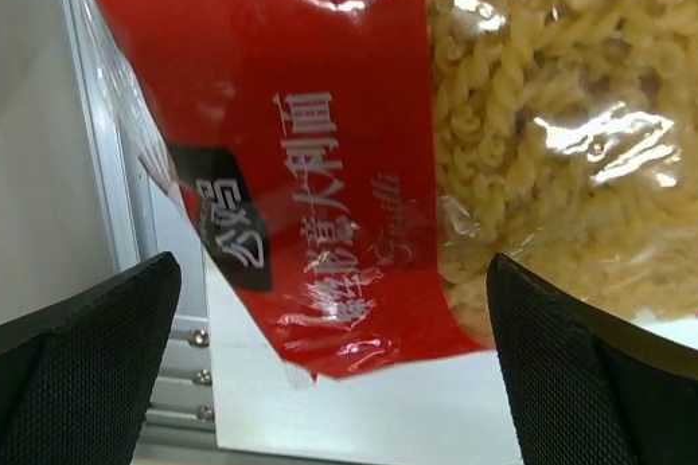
- the aluminium rail at 109,211 z-depth: 22 centimetres
